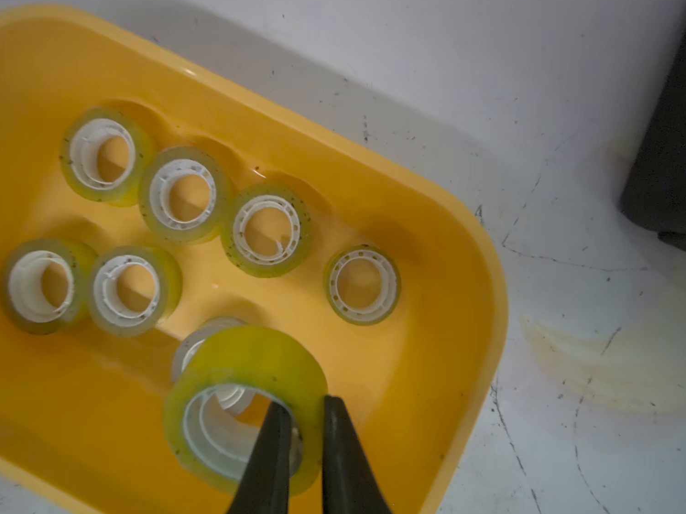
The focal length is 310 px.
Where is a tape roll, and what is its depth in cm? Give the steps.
Pixel: (39, 317)
Edge pixels: (0, 278), (88, 293)
Size in the image = √((88 − 0)² + (293 − 278)²) = 89 px
Actual size ≈ 4.8 cm
Depth = focal length × actual size / size in the image = 310 × 4.8 / 89 = 16.7 cm
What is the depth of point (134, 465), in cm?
13.9
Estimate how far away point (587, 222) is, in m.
0.183
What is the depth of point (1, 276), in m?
0.169
